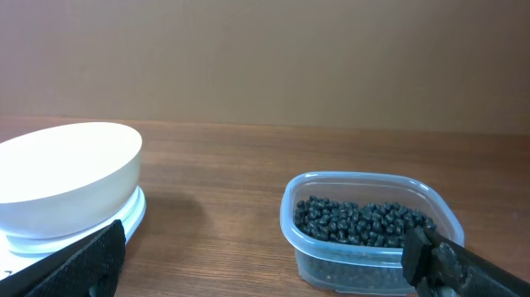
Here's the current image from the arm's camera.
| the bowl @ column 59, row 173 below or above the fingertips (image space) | above |
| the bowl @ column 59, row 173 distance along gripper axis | 9.7 in |
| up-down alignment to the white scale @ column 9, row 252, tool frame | down 6.4 in |
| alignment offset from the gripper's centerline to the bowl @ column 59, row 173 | left 10.6 in / down 5.2 in |
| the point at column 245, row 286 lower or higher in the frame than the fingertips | lower |
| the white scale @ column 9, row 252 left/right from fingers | left 10.3 in |
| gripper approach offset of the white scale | 5.7 in |
